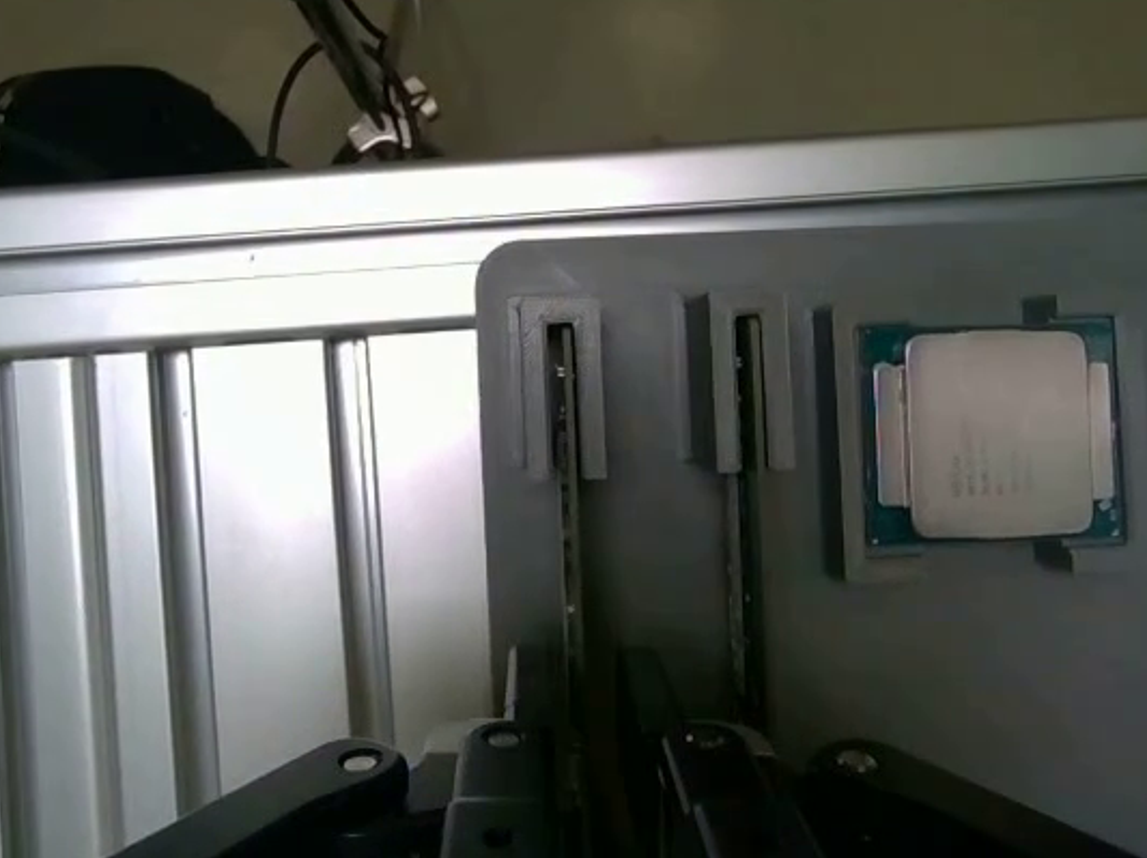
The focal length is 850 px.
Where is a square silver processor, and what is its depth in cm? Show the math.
Position in the image: (995, 433)
Edge pixels: (876, 439), (1110, 429)
Apparent size = sqrt((1110 - 876)^2 + (439 - 429)^2) = 234 px
Actual size ≈ 4.9 cm
Distance = focal length * actual size / apparent size = 850 * 4.9 / 234 = 17.8 cm
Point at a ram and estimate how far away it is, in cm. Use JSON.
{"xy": [567, 476], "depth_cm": 16.5}
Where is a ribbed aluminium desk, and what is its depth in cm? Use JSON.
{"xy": [156, 564], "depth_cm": 18.8}
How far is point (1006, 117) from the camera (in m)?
1.059
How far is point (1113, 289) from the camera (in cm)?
18.4
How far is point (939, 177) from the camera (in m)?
0.194
